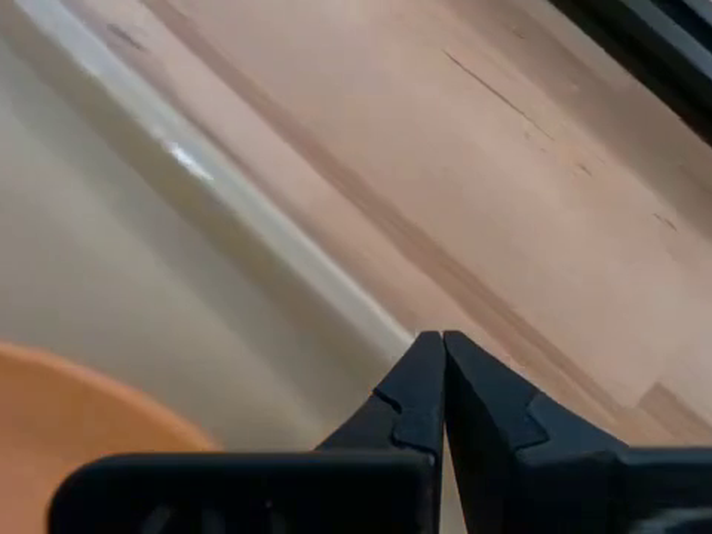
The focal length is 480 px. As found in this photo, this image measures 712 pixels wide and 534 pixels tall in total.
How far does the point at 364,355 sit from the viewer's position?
151 millimetres

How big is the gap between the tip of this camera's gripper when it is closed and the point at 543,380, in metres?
0.058

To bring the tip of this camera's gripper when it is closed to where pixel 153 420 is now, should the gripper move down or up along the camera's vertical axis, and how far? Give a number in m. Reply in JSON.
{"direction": "down", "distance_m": 0.022}

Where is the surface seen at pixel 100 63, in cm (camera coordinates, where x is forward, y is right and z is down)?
(17.0, -8.6, -6.9)

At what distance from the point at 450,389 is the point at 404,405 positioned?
0.018m

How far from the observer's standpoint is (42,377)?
137 mm

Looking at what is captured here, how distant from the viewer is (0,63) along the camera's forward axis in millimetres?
171

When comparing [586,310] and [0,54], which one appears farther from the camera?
[0,54]

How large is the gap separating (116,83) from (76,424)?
4.31 inches

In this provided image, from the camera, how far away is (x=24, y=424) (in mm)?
137

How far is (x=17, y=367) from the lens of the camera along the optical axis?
0.452ft

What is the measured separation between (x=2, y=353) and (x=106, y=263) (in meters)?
0.037

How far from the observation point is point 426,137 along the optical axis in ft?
0.521

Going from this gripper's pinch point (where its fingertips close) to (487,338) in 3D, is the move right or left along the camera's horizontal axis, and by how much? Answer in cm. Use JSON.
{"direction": "right", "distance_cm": 2.1}

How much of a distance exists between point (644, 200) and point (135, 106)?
0.172 meters

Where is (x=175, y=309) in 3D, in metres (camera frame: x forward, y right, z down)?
(0.157, -0.056, 0.013)

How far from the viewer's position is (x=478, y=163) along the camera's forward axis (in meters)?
0.156

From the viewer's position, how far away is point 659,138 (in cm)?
15.2

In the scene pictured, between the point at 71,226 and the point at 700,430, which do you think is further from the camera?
the point at 71,226

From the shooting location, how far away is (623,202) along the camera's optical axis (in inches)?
5.95

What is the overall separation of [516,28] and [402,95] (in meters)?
0.046

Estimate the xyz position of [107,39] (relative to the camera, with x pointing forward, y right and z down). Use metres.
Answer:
(0.171, -0.084, -0.078)

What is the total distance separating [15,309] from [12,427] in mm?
40

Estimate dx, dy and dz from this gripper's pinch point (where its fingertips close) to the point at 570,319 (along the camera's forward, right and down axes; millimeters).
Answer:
(41, 48, -2)
